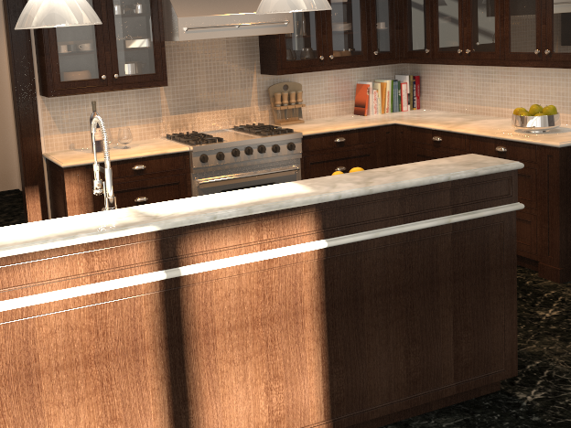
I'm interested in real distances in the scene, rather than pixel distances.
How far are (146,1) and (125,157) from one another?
1185 millimetres

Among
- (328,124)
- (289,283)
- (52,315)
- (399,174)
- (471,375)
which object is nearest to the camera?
(52,315)

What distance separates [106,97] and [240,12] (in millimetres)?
1214

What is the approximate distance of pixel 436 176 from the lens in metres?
3.45

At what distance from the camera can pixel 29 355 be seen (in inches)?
109

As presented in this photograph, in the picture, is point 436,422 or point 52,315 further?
point 436,422

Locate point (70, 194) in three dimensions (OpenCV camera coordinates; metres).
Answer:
(-1.47, -0.13, 5.44)

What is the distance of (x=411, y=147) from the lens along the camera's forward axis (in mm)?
6516

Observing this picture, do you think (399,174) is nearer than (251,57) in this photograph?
Yes

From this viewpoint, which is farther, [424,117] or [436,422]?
[424,117]

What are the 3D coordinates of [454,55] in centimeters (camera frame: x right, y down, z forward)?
(131, -124, 634)

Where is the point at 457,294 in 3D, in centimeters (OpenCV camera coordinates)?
(75, 35, 365)

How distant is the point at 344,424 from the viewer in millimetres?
3463

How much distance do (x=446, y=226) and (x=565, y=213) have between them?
2.08 metres

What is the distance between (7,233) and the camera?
2812mm

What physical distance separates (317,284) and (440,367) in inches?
30.3

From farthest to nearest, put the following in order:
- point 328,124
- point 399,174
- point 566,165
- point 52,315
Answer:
point 328,124, point 566,165, point 399,174, point 52,315

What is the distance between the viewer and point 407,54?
684 cm

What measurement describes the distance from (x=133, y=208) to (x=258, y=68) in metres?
3.73

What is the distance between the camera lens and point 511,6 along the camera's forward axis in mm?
5746

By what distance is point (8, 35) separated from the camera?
563cm

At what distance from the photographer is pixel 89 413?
115 inches

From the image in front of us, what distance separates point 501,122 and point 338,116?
1452 millimetres
